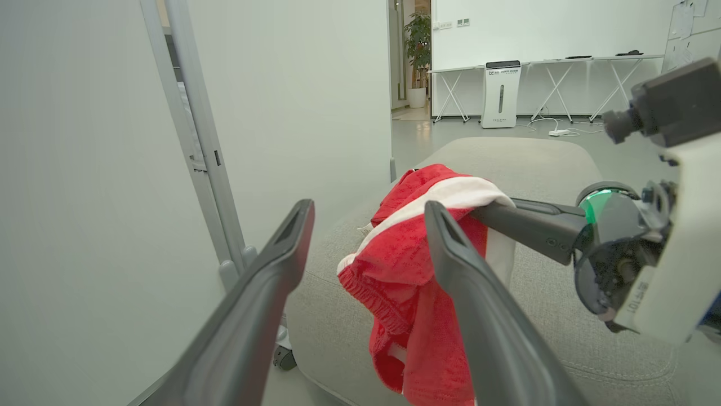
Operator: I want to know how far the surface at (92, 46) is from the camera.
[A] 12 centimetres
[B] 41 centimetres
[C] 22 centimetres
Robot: [B] 41 centimetres
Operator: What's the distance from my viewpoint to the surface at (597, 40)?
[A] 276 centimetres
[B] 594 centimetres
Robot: [A] 276 centimetres
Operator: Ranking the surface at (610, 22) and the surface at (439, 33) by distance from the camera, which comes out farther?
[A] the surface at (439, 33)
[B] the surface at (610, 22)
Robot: [A] the surface at (439, 33)
